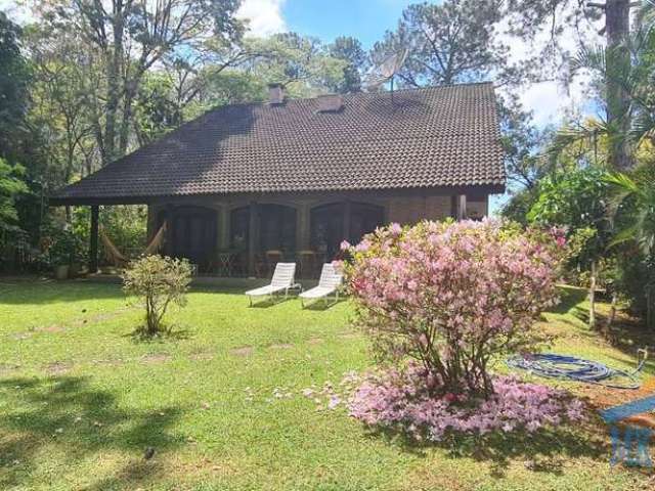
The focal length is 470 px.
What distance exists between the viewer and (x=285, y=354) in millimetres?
6512

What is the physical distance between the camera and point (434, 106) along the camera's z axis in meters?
18.2

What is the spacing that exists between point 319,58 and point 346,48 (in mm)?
7802

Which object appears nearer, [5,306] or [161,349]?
[161,349]

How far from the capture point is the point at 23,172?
51.4ft

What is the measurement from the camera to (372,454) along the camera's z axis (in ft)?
11.9

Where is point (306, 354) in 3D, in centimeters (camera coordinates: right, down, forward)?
(-29, 150, 649)

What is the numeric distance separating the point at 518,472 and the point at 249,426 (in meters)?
2.18

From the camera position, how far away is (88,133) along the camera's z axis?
25.8 meters

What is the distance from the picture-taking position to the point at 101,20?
82.0 ft

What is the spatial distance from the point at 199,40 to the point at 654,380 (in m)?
29.5

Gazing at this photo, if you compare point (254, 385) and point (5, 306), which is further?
point (5, 306)

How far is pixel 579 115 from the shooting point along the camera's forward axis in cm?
2514

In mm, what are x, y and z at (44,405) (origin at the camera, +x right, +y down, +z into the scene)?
(-2796, 1583, 4668)

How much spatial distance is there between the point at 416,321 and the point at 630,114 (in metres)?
6.89

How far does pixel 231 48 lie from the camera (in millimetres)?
30109

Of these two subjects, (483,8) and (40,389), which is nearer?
(40,389)

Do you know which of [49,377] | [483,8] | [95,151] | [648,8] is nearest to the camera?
[49,377]

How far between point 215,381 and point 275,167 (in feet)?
39.0

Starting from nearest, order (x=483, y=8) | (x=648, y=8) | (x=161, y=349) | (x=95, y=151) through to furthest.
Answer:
(x=161, y=349), (x=648, y=8), (x=483, y=8), (x=95, y=151)

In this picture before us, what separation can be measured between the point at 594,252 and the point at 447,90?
11443 mm

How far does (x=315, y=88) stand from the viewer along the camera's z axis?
40000 mm

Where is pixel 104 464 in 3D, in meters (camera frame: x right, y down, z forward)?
(-1.64, 1.62, 3.48)
